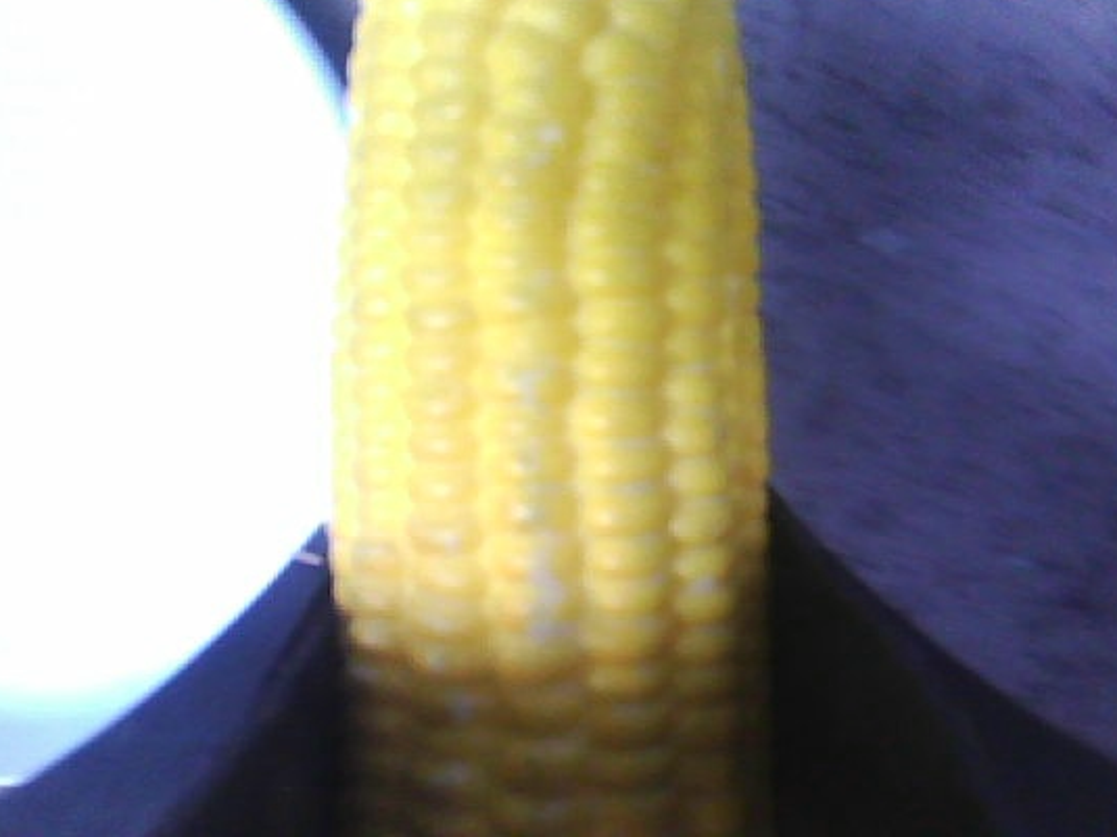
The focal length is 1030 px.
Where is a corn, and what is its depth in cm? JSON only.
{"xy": [552, 529], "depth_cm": 7.9}
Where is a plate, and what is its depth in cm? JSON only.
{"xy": [111, 132], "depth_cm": 22.0}
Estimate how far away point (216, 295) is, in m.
0.213
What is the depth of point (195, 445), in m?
0.213
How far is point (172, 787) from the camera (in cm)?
6.2
